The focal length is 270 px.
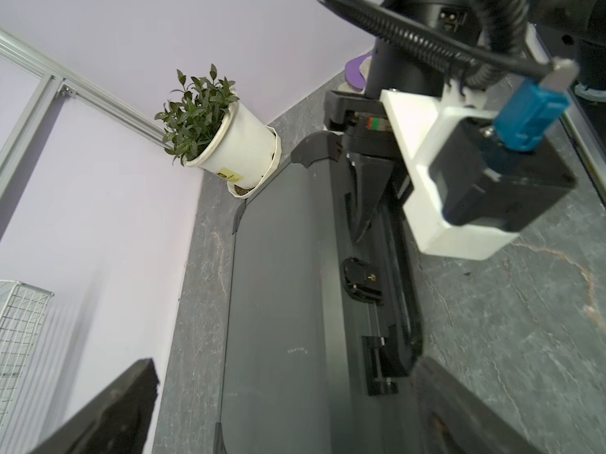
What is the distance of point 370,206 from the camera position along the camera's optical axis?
0.619ft

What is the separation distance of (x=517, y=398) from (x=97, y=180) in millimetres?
777

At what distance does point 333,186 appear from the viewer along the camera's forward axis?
0.228 m

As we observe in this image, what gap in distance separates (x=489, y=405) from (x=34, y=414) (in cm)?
67.4

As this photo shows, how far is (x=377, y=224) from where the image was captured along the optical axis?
7.65 inches

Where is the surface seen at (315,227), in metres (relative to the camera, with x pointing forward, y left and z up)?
(0.223, -0.009, 0.000)

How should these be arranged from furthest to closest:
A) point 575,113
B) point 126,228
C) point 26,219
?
point 126,228 → point 26,219 → point 575,113

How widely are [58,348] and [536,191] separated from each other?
701mm

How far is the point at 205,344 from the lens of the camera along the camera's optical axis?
1.729 feet

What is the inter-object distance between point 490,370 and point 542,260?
0.102 metres

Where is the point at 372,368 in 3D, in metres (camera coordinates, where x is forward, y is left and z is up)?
(0.179, -0.043, -0.083)

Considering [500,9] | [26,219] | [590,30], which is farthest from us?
[26,219]

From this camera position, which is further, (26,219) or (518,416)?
(26,219)

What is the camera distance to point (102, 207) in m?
0.586

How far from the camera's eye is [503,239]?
0.367 ft

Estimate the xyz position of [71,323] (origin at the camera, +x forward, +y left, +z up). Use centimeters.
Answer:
(50.3, 46.0, -17.9)

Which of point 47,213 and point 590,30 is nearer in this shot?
point 590,30

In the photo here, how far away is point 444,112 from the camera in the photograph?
0.109 m

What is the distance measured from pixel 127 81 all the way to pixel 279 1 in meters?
0.394

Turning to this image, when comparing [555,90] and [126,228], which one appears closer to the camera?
[555,90]

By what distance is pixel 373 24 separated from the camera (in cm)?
12.9

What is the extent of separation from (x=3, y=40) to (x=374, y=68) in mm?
760

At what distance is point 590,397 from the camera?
8.75 inches
